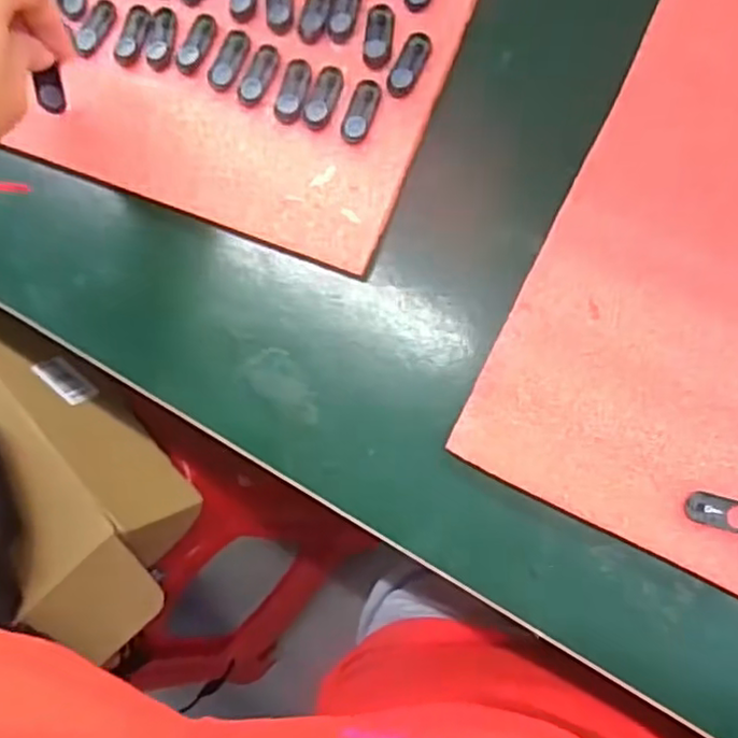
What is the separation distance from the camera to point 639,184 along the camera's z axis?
0.335 meters

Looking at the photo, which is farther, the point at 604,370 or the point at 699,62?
the point at 699,62

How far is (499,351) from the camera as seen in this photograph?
0.332 m

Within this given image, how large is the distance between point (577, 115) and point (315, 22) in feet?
0.466

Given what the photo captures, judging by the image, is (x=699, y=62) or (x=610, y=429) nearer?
(x=610, y=429)

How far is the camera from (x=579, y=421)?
12.29 inches

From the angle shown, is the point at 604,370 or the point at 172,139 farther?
the point at 172,139

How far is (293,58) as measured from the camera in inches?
15.76

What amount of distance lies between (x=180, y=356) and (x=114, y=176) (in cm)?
10.3

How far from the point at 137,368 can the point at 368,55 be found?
0.197 metres

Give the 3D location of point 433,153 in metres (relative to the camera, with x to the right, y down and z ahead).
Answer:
(0.035, -0.104, 0.381)

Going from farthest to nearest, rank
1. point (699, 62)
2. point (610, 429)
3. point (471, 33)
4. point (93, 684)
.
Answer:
point (471, 33) > point (699, 62) > point (610, 429) > point (93, 684)

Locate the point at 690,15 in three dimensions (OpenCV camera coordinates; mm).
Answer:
(154, -162, 352)

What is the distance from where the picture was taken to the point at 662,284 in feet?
1.040

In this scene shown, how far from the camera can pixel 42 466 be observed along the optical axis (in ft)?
2.102

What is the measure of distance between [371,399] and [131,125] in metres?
0.199

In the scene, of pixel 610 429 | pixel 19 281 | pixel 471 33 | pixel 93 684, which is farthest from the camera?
pixel 19 281

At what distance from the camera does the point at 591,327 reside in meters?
0.321

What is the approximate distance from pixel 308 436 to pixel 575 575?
0.148 m

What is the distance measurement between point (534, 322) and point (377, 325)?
0.079m

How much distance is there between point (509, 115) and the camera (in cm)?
37.1

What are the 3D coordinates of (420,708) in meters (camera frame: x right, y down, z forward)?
(0.022, 0.148, 0.282)

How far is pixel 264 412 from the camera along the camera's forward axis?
1.204ft
